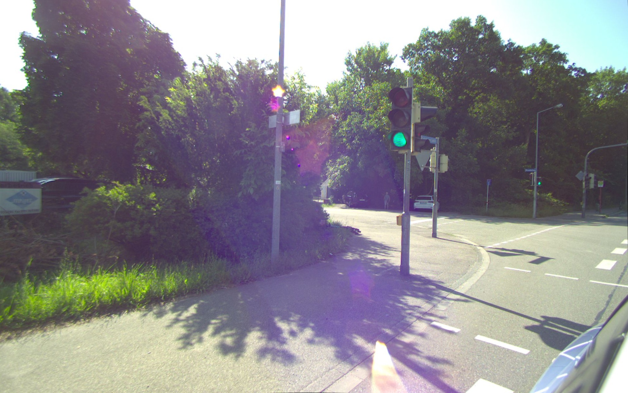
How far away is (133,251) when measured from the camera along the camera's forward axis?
22.4ft

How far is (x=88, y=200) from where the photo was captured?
600cm

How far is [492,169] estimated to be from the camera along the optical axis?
1352 inches

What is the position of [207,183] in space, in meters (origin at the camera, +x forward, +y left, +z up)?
(8.07, 2.55, 0.21)

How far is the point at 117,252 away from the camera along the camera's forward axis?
729 cm

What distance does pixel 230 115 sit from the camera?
7.51 metres

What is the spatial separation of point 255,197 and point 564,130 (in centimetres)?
4152

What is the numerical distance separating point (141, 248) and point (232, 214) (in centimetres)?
201

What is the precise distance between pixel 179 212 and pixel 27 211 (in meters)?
4.89

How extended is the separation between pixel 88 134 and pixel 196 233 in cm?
731

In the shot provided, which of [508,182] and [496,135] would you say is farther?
[496,135]

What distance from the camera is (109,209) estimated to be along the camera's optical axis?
603cm

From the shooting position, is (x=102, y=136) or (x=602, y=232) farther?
(x=602, y=232)

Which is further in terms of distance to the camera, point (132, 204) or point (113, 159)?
point (113, 159)

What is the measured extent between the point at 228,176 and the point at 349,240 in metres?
4.17

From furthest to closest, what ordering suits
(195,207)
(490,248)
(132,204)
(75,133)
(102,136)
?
1. (102,136)
2. (75,133)
3. (490,248)
4. (195,207)
5. (132,204)

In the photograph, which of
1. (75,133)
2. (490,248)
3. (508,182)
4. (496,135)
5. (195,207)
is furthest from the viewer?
(496,135)

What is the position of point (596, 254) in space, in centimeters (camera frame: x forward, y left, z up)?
(843, -744, -154)

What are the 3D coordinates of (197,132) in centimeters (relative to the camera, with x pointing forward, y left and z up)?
(682, 237, 122)

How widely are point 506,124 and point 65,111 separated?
43.8m

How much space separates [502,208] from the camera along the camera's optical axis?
26062 mm

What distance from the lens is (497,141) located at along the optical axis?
114 ft

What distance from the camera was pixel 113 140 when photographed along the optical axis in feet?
37.5
